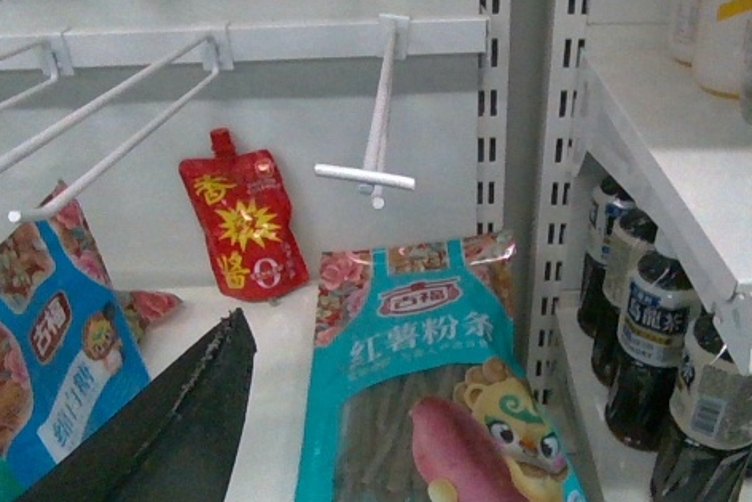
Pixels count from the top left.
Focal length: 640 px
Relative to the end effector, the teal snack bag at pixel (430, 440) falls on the left.
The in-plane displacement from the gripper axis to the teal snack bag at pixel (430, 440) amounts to 2.4 cm to the left and 29.6 cm down.
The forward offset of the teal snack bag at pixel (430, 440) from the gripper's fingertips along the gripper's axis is 21.9 cm.
